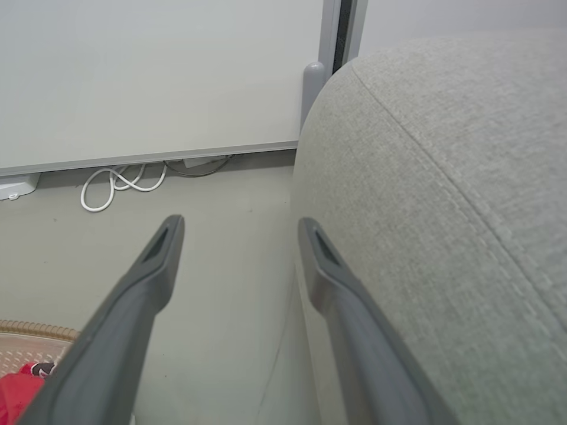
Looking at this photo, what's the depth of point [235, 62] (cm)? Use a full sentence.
The distance between the lens and point [235, 62] is 52.4 centimetres.

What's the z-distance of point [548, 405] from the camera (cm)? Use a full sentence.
Point [548, 405] has a depth from the camera of 8.3 centimetres.

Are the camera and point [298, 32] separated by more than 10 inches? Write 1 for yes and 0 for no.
1

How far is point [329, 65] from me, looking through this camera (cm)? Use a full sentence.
The camera sees point [329, 65] at a depth of 56.5 centimetres.

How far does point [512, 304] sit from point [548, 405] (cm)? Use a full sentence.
The distance from point [548, 405] to point [512, 304] is 2.8 centimetres.

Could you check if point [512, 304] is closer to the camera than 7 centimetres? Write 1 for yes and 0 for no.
0

